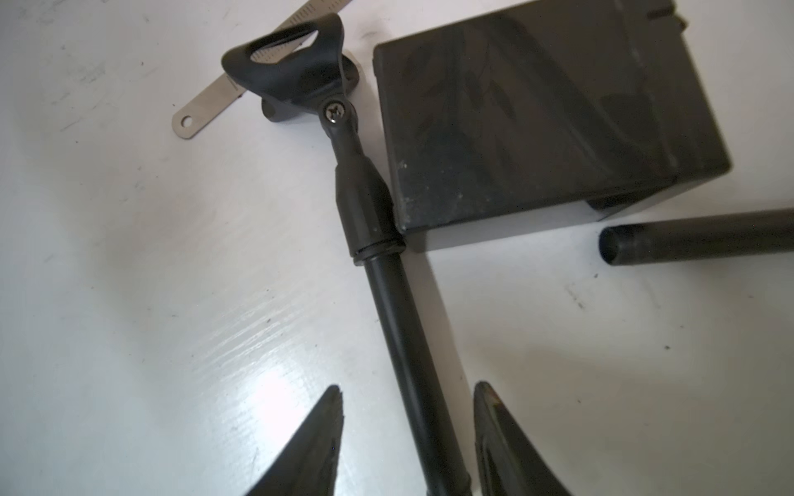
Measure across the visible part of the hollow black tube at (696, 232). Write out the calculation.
Actual size ≈ 1.6 cm
Edge pixels: (695, 218), (699, 259)
Size in pixels = √((699 − 695)² + (259 − 218)²) = 41 px
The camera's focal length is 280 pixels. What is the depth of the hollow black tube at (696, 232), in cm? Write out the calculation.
Depth = focal length × actual size / size in pixels = 280 × 1.6 / 41 = 10.9 cm
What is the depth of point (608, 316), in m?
0.121
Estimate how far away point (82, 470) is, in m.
0.135
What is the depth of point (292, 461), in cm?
6.4
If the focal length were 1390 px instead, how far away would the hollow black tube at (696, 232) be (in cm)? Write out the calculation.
Depth = focal length × actual size / size in pixels = 1390 × 1.6 / 41 = 54.2 cm
